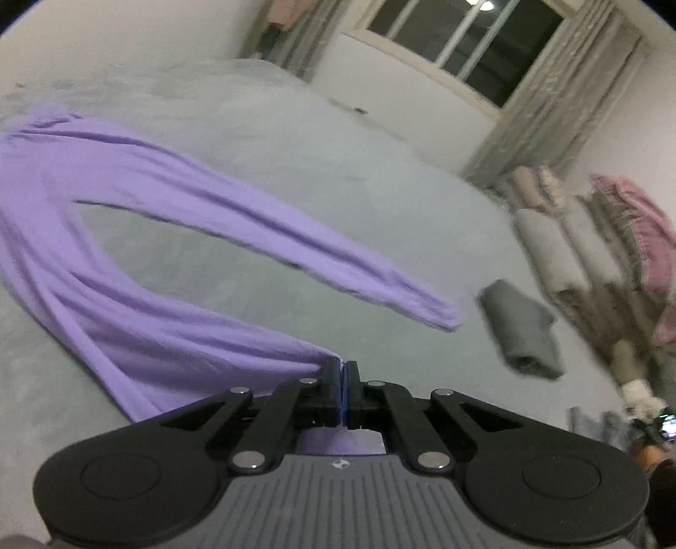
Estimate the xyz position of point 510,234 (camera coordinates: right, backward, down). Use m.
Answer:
(0.629, -1.028, -0.213)

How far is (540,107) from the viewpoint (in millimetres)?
1648

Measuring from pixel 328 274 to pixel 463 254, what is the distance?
0.383m

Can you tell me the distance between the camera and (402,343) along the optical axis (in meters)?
0.335

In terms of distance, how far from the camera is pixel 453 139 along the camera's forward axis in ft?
6.915

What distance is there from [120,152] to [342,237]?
0.340m

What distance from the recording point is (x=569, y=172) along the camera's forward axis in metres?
1.910

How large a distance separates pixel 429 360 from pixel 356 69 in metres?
2.372

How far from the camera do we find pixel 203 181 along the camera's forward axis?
362mm

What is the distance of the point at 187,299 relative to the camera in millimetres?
240

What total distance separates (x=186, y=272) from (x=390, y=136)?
1151mm

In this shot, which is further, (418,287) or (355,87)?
(355,87)

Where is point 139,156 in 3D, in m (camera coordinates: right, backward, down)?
(-0.273, -0.334, -0.184)

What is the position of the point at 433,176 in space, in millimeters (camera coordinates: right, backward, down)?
(320, -1000, -398)

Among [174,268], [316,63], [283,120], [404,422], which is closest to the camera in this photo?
[404,422]

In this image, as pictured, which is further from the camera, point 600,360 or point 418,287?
point 600,360

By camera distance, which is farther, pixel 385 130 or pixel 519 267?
pixel 385 130

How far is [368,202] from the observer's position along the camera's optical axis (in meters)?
0.553

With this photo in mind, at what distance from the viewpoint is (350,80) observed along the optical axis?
6.534 ft

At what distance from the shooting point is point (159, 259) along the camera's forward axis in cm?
25.1

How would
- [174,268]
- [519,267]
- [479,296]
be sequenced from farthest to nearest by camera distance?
[519,267]
[479,296]
[174,268]

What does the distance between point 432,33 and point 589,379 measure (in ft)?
8.233

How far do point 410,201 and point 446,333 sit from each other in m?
0.387
